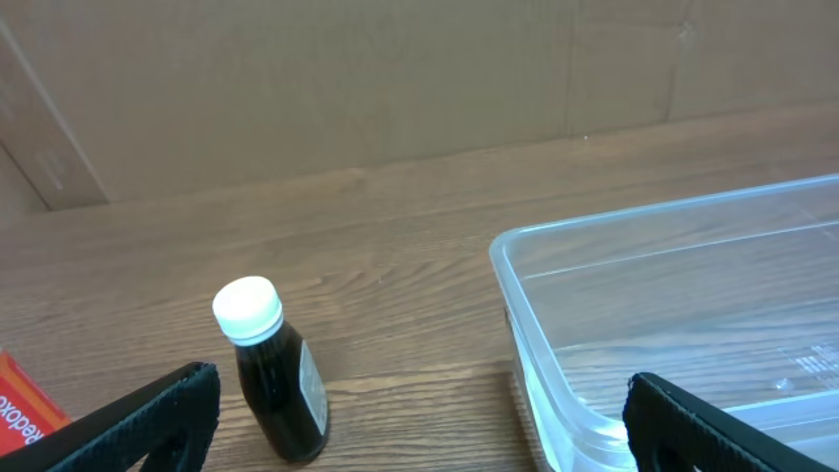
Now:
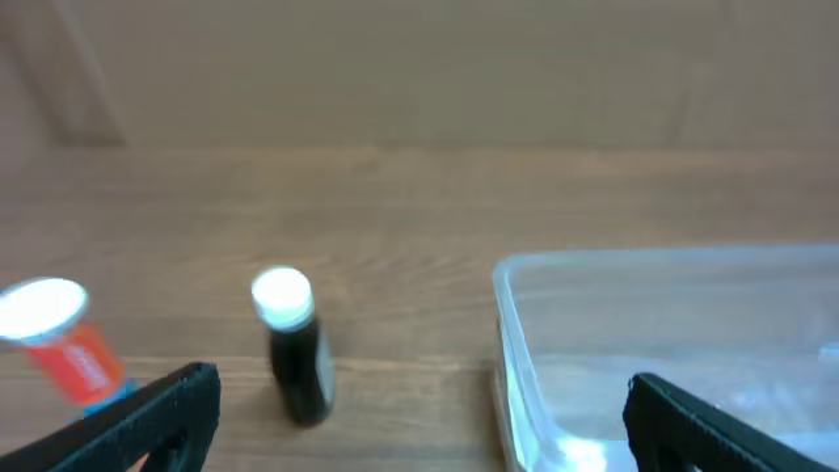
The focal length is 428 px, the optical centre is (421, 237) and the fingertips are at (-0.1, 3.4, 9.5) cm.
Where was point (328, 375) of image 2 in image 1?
[318, 401]
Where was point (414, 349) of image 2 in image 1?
[418, 360]
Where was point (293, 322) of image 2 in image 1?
[263, 334]
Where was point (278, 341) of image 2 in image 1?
[247, 360]
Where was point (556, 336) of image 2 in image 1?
[576, 321]
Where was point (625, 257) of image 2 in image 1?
[637, 212]
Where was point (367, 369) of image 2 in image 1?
[366, 389]
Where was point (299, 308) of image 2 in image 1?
[268, 318]
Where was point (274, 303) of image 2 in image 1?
[238, 315]
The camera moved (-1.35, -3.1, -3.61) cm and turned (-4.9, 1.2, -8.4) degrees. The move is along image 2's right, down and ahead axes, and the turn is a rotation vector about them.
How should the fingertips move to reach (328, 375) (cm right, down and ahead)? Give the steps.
Same point in image 1: (318, 401)
Lens distortion: small
Corrected for the turn = (318, 401) rotated by (4.9, -1.2, 8.4) degrees = (292, 344)
Parallax in x = 292 - 328 = -36 px
Pixels from centre = 292 - 421 = -129 px
Depth = (focal length * move right - pixels from centre * move ahead) / parallax = (428 * (-1.35) - (-129) * (-3.61)) / (-36) = (-577.8 - 465.69) / (-36) = -1043.49 / (-36) = 29.0 cm
Right of the camera = (x - centre x) * depth / focal length = (328 - 421) * 29.0 / 428 = -6.3 cm
Down from the camera = (y - centre y) * depth / focal length = (375 - 237) * 29.0 / 428 = 9.4 cm
From the fingertips = (right, down, depth) - fingertips = (-6.3, 9.4, 29.0) - (-0.1, 3.4, 9.5) = (-6.2, 6.0, 19.5) cm
If I closed now, would that point be between the fingertips? no
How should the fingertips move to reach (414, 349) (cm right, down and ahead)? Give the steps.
Same point in image 1: (418, 360)
Lens distortion: small
Corrected for the turn = (418, 360) rotated by (4.9, -1.2, 8.4) degrees = (394, 319)
Parallax in y = 319 - 349 = -30 px
Pixels from centre = 319 - 237 = 82 px
Depth = (focal length * move down - pixels from centre * move ahead) / parallax = (428 * (-3.1) - 82 * (-3.61)) / (-30) = (-1326.8 - (-296.02)) / (-30) = -1030.78 / (-30) = 34.4 cm
Right of the camera = (x - centre x) * depth / focal length = (414 - 421) * 34.4 / 428 = -0.6 cm
Down from the camera = (y - centre y) * depth / focal length = (349 - 237) * 34.4 / 428 = 9.0 cm
From the fingertips = (right, down, depth) - fingertips = (-0.6, 9.0, 34.4) - (-0.1, 3.4, 9.5) = (-0.5, 5.6, 24.9) cm
If I closed now, would that point be between the fingertips? no
